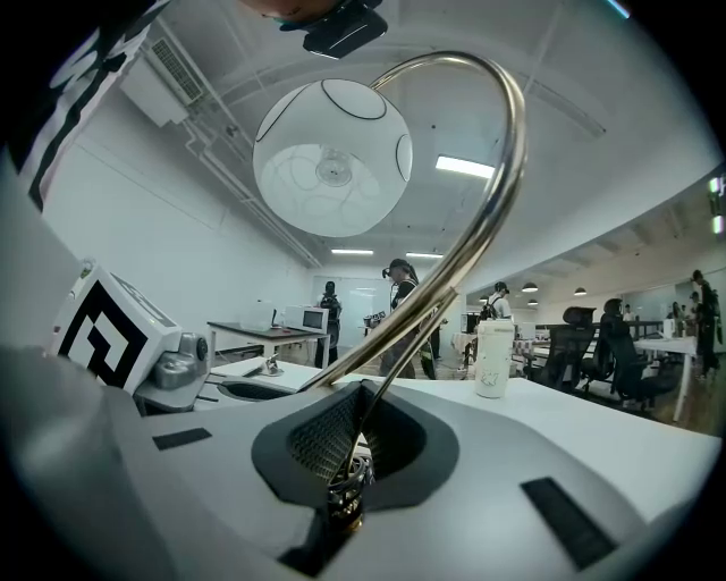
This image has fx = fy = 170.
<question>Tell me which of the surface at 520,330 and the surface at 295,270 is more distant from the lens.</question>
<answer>The surface at 295,270 is the more distant one.</answer>
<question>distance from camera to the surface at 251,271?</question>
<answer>Around 10.4 ft.</answer>
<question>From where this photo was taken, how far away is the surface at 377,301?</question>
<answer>I'd say 17.6 ft.</answer>
